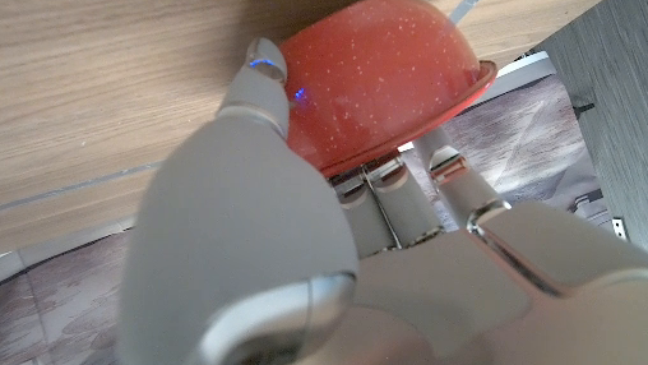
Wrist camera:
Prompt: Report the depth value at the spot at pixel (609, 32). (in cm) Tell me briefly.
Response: Looks like 127.0 cm.

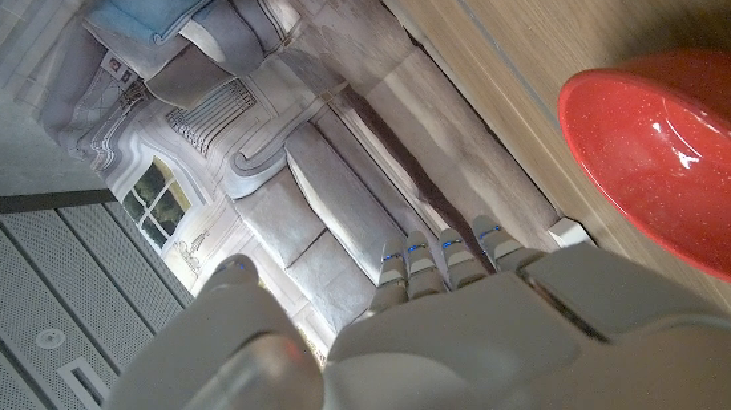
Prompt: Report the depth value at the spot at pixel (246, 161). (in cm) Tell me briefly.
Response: Looks like 67.7 cm.

